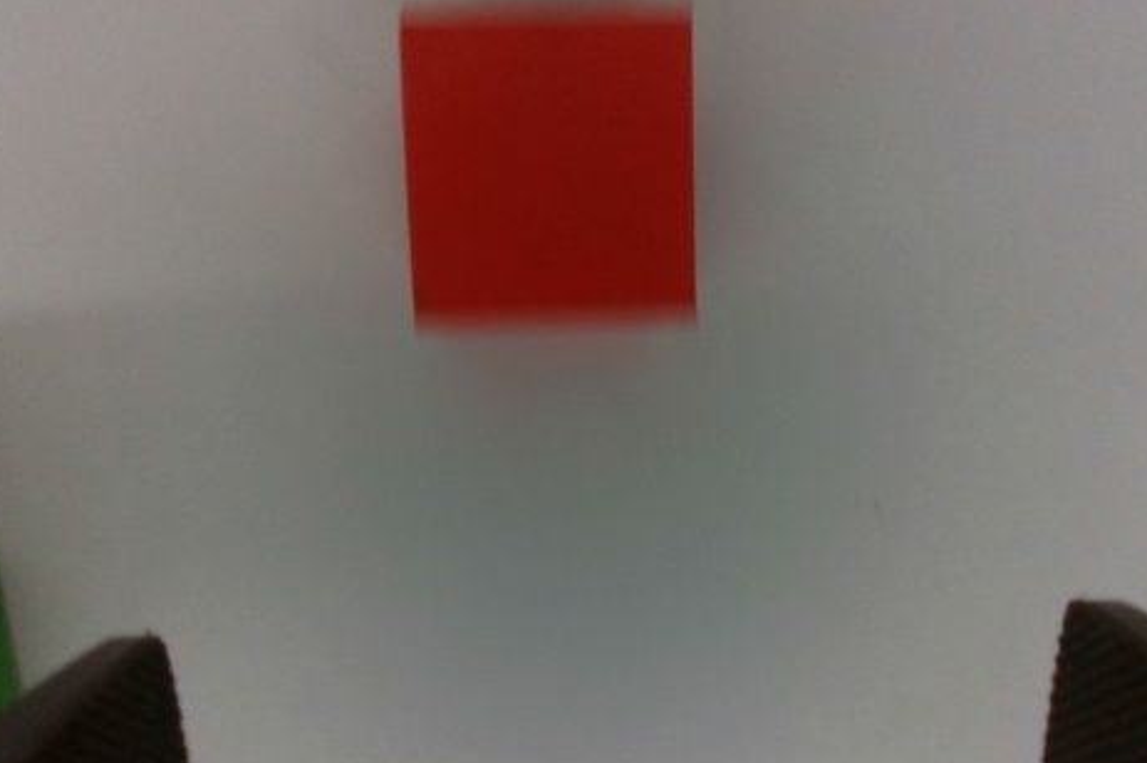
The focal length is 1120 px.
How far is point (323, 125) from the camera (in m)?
0.238
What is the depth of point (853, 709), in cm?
25.4
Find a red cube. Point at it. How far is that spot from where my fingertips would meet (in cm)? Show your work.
Where the fingertips would meet: pixel (630, 746), depth: about 11.9 cm
Red cube: pixel (546, 87), depth: about 18.5 cm
Ahead = object depth - fingertip depth = 18.5 - 11.9 = 6.6 cm
Right of the fingertips: about -1.0 cm
Down from the fingertips: about -9.1 cm
Straight-line distance = sqrt(ahead^2 + right^2 + down^2) = sqrt(6.6^2 + (-1.0)^2 + (-9.1)^2) = 11.3 cm
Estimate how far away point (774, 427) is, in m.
0.246
